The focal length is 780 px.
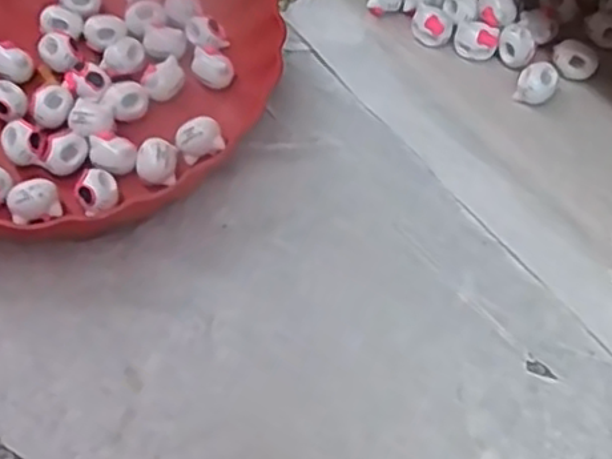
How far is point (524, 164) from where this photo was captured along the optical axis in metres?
0.428

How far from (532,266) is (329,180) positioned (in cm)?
12.2

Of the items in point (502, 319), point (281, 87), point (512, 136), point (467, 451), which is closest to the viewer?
point (467, 451)

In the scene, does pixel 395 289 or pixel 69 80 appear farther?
pixel 69 80

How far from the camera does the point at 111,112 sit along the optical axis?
0.452 meters

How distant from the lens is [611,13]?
471 mm

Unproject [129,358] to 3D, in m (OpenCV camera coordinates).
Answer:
(-0.085, 0.062, 0.385)

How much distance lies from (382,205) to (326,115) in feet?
0.240

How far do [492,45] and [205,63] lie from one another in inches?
6.81

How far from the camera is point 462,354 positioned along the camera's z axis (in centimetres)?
37.8

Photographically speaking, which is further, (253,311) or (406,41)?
(406,41)

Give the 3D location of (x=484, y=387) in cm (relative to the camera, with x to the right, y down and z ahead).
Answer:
(8.5, 7.5, 37.0)

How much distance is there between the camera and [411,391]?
366 mm

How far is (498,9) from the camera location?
45.3 cm

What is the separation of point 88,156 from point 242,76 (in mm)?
109

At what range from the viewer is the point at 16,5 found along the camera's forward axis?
1.734ft

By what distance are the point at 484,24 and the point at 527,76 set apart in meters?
0.047

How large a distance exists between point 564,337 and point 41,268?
27.1 centimetres

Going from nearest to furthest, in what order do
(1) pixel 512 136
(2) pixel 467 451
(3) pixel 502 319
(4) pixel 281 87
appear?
(2) pixel 467 451, (3) pixel 502 319, (1) pixel 512 136, (4) pixel 281 87

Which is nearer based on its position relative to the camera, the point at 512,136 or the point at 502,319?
the point at 502,319

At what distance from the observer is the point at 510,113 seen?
445mm

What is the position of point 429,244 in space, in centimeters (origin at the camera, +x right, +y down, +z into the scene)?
(6.7, 0.7, 41.7)

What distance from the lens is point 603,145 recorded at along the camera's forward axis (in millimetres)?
418
